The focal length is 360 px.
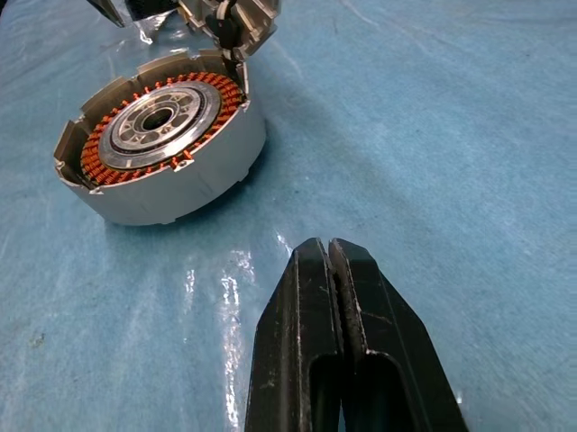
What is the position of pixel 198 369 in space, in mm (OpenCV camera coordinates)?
(-28, 50, 116)

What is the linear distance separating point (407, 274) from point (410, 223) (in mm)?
20

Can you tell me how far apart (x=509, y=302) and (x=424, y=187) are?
5.0 centimetres

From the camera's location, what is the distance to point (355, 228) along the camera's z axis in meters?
0.133

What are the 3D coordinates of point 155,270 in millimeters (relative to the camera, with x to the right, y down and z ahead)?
(-53, 22, 144)

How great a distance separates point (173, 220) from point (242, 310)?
0.155 ft

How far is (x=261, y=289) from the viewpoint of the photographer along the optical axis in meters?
0.128

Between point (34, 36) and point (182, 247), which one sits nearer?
point (182, 247)

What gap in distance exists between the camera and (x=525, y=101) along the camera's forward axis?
15.2 cm

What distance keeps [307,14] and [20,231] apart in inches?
8.74

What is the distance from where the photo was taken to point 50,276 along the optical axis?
0.509 ft

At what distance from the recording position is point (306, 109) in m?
0.182

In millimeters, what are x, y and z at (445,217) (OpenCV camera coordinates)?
(58, 0, 127)

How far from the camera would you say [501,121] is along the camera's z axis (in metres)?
0.148

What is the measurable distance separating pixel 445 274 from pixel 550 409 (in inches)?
1.66

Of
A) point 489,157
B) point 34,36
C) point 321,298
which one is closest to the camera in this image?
point 321,298

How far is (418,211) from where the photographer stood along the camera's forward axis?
13.1 cm

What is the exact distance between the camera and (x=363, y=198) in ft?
0.461

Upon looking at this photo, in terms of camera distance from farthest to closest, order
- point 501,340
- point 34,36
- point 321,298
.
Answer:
point 34,36
point 501,340
point 321,298

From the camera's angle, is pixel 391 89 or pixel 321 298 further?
pixel 391 89

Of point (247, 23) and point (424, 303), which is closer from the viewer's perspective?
point (424, 303)

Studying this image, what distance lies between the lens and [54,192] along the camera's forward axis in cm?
19.2

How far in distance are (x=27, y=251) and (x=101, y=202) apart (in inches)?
2.65
